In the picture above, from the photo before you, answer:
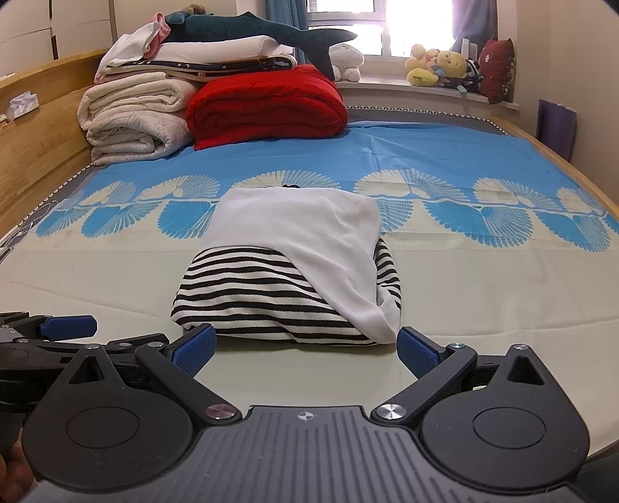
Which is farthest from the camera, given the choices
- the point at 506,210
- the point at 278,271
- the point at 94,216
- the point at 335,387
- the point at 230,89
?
the point at 230,89

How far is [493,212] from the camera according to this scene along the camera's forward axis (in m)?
0.523

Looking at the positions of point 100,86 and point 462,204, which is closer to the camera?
point 462,204

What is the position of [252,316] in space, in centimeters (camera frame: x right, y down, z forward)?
(-6.2, 6.5, 31.9)

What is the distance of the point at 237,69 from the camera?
0.872 meters

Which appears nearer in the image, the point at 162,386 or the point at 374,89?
the point at 162,386

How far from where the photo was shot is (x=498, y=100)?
1090 millimetres

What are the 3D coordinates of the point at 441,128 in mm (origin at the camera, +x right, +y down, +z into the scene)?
(550, -535, 1006)

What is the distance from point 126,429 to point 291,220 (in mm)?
357

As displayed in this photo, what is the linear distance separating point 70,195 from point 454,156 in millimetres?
1363

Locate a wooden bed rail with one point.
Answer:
(35,154)

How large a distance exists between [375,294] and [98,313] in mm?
433

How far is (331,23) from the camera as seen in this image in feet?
5.260

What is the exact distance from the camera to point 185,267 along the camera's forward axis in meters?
0.458

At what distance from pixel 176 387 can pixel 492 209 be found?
0.661m

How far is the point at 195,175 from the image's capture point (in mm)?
787

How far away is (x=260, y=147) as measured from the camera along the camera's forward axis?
914 millimetres

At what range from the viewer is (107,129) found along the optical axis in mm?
916
